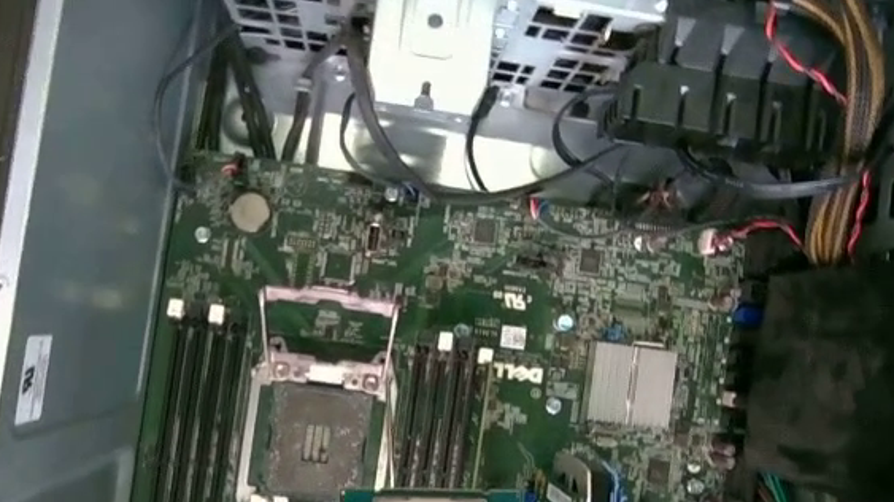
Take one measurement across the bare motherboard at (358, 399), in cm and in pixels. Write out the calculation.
True size ≈ 30.3 cm
Endpoints: (148, 385), (720, 424)
Size in pixels = √((720 - 148)² + (424 - 385)²) = 573 px
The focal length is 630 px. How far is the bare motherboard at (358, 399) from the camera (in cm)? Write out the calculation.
Distance from the camera = focal length · true size / size in pixels = 630 · 30.3 / 573 = 33.3 cm
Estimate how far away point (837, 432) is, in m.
0.255
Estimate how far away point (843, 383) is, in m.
0.255
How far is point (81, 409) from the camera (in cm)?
25.7
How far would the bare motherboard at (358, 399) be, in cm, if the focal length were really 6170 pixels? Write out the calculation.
Distance from the camera = focal length · true size / size in pixels = 6170 · 30.3 / 573 = 326.3 cm
